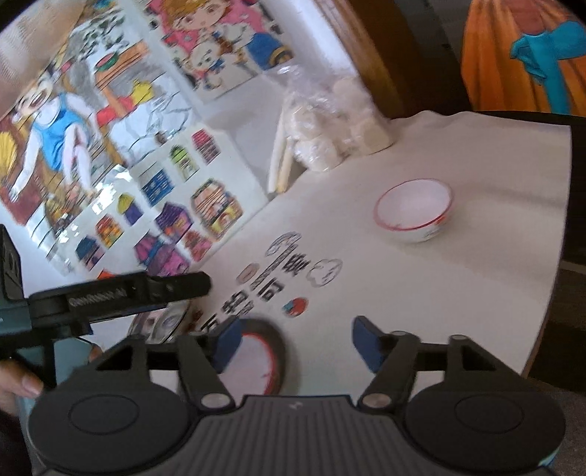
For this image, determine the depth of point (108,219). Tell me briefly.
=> Measured from the camera, point (108,219) is 0.399m away.
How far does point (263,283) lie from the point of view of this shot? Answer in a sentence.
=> From the look of it, point (263,283) is 0.373m from the camera.
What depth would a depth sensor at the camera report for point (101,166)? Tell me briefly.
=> The estimated depth of point (101,166) from the camera is 0.376m.
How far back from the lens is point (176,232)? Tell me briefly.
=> From the viewpoint of this photo, point (176,232) is 0.476m away.
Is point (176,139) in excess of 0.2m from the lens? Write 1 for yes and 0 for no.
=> 1
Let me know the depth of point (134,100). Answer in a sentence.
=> From the look of it, point (134,100) is 0.385m from the camera.
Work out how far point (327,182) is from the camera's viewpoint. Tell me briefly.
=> The distance from the camera to point (327,182) is 0.506m.
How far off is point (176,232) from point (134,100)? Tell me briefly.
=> Point (134,100) and point (176,232) are 0.262m apart.
